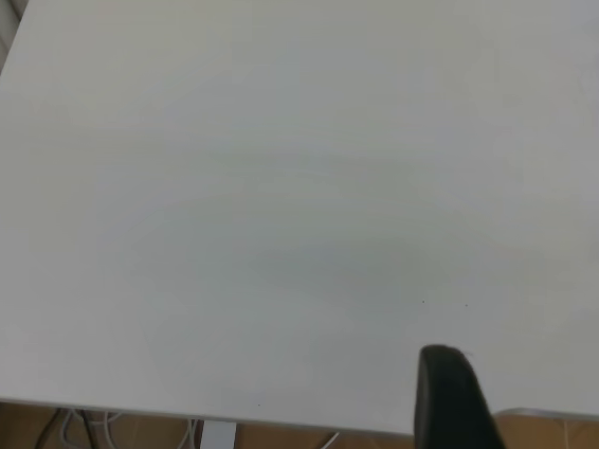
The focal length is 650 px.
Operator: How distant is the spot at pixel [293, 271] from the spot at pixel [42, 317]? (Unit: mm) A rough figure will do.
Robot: 184 millimeters
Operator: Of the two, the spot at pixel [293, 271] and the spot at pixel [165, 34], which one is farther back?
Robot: the spot at pixel [165, 34]
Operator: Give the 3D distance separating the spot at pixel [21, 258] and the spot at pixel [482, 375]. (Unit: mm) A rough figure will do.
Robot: 347 millimeters
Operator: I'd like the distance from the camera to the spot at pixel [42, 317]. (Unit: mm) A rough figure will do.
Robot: 471 millimeters
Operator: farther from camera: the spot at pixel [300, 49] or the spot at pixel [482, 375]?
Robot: the spot at pixel [300, 49]
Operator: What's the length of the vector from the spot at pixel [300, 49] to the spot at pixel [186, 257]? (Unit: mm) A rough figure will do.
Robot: 225 millimeters
